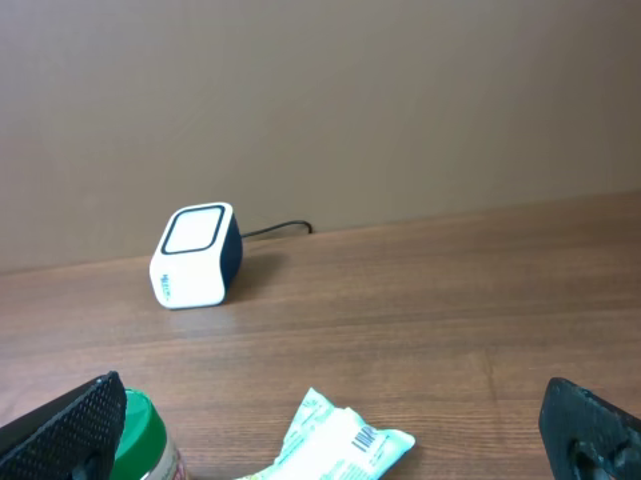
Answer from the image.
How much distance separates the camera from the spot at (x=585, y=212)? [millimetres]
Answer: Around 536 mm.
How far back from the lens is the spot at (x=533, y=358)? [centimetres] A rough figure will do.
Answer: Its depth is about 34 cm.
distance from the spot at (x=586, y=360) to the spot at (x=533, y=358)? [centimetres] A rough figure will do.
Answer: About 4 cm.
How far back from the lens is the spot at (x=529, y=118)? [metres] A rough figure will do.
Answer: That's 0.54 m.
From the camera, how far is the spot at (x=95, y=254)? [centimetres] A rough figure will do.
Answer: Somewhere near 72 cm.
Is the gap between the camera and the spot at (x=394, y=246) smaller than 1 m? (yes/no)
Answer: yes
